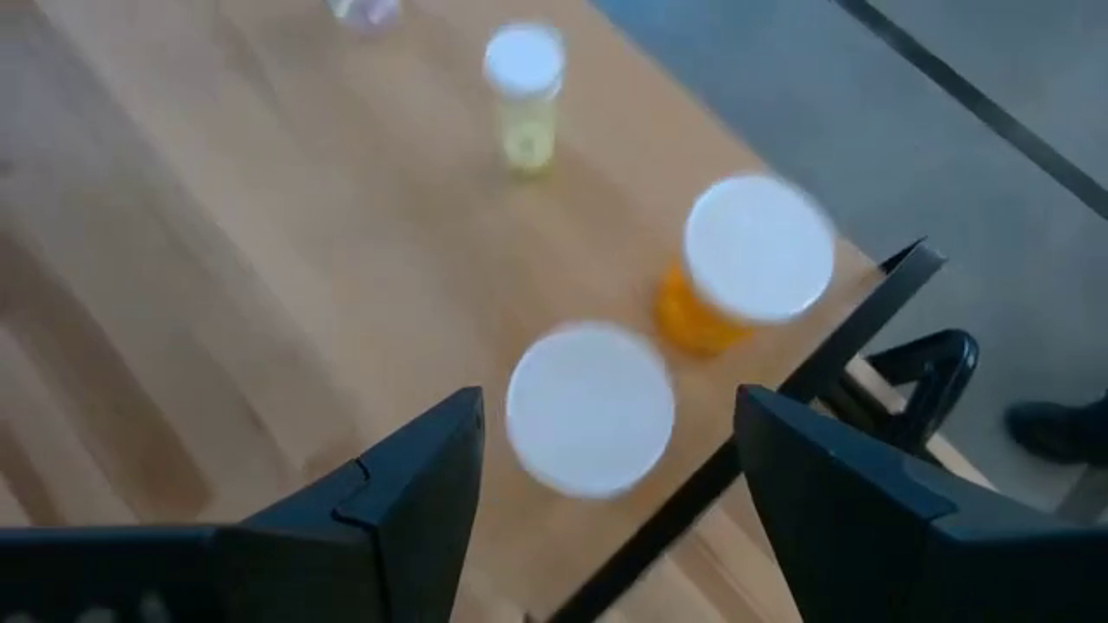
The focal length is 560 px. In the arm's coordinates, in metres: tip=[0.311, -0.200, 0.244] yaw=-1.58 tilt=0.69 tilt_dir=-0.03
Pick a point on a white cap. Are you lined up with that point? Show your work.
White cap: pixel (591, 391)
Spot straight below the gripper: (603, 431)
Offset right in the picture ≈ -0.004 m
Offset up in the picture ≈ 0.011 m
Picture right, in the arm's axes = (cos(yaw), sin(yaw)) = (cos(-1.58), sin(-1.58)) = (-0.009, -1.000)
Picture up, in the arm's axes = (-sin(yaw), cos(yaw)) = (1.000, -0.009)
Move = offset right * picture right + offset up * picture up = -0.004 * (-0.009, -1.000) + 0.011 * (1.000, -0.009) = (0.011, 0.004) m
Goal = tip + move = (0.311, -0.200) + (0.011, 0.004) = (0.322, -0.196) m
Distance to move = sqrt(0.011^2 + 0.004^2) = 0.012 m
Lined up (within 0.02 m)? 0.012 < 0.02, so yes
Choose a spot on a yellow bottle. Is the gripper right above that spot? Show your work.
Yellow bottle: pixel (525, 54)
Spot straight below the gripper: (603, 431)
Offset right in the picture ≈ -0.024 m
Offset up in the picture ≈ 0.122 m
Picture right, in the arm's axes = (cos(yaw), sin(yaw)) = (cos(-1.58), sin(-1.58)) = (-0.009, -1.000)
Picture up, in the arm's axes = (-sin(yaw), cos(yaw)) = (1.000, -0.009)
Move = offset right * picture right + offset up * picture up = -0.024 * (-0.009, -1.000) + 0.122 * (1.000, -0.009) = (0.122, 0.023) m
Goal = tip + move = (0.311, -0.200) + (0.122, 0.023) = (0.433, -0.177) m
Distance to move = sqrt(0.122^2 + 0.023^2) = 0.124 m
Lined up (within 0.02 m)? 0.124 >= 0.02, so no
